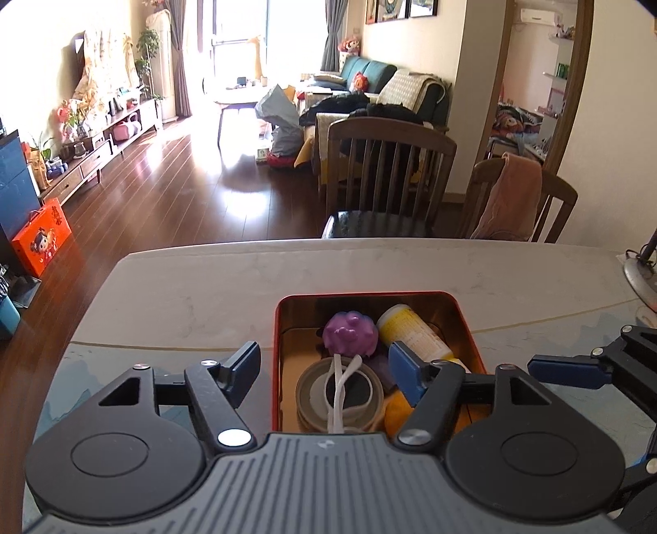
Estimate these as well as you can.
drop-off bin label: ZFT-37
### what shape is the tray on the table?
it's roughly rectangular with rounded corners.

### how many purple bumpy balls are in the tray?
there's just one purple bumpy ball in it.

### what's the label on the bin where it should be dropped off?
it's ZFT-37

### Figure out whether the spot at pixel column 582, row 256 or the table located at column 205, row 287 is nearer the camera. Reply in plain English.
The table located at column 205, row 287, by the look of it.

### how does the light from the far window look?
it's very bright and washed out, with glare reflecting off the floor.

